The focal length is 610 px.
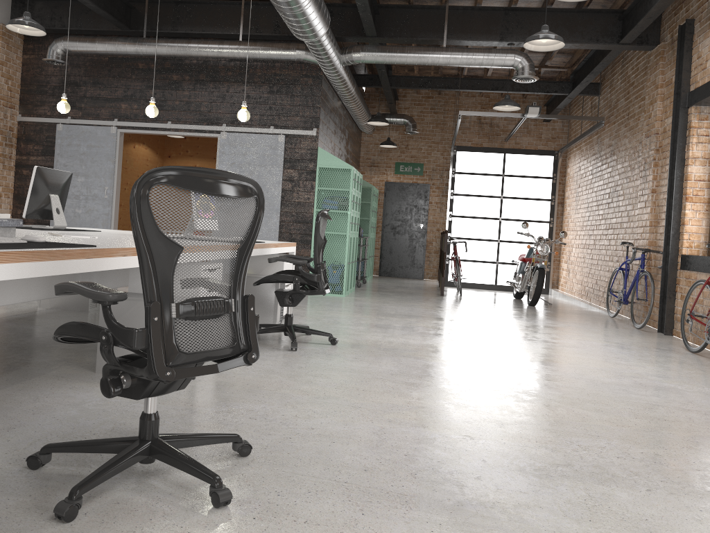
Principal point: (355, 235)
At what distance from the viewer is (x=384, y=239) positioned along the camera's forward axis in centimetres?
1358

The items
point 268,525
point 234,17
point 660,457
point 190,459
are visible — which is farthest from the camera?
point 234,17

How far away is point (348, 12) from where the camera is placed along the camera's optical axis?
843cm

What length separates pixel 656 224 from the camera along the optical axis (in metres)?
7.62

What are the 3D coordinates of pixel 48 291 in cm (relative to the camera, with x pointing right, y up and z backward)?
(-184, -33, -368)

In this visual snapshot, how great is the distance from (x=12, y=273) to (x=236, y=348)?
2.54ft

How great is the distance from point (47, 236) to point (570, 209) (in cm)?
1075

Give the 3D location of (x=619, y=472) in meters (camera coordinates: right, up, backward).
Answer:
(1.09, -0.97, -2.52)

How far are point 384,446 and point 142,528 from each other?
3.69ft

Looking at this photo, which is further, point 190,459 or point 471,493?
point 471,493

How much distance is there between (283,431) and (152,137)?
12.0m

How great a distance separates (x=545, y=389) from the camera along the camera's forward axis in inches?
153

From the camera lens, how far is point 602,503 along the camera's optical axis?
2201mm

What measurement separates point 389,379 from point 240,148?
18.7 feet

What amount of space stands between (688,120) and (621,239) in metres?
2.48

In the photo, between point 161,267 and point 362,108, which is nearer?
point 161,267

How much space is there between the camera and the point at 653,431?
3.14 meters

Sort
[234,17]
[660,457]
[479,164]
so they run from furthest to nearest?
[479,164]
[234,17]
[660,457]

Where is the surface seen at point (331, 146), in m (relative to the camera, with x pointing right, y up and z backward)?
(-0.38, 1.42, -9.79)

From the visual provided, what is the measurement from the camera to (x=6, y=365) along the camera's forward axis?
11.8ft

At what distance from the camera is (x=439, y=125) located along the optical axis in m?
13.5

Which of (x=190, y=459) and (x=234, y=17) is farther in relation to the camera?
(x=234, y=17)

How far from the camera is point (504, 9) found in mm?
8142
